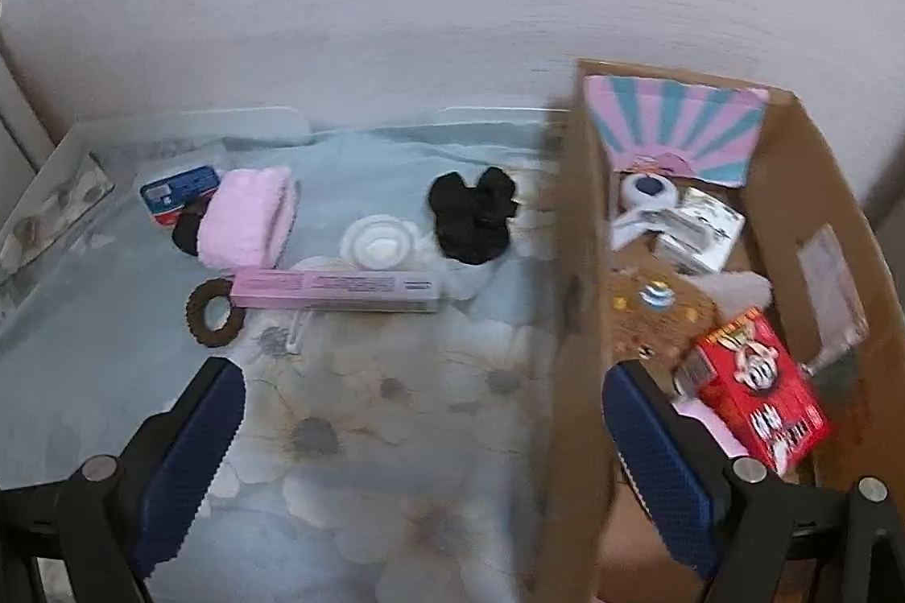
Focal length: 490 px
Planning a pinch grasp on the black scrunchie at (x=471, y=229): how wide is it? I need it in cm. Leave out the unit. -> 5.1
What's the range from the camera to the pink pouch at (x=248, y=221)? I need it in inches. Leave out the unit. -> 12.6
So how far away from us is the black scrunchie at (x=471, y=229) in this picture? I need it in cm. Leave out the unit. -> 30.0
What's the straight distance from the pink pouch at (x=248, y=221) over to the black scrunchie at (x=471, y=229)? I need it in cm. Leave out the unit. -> 14.8
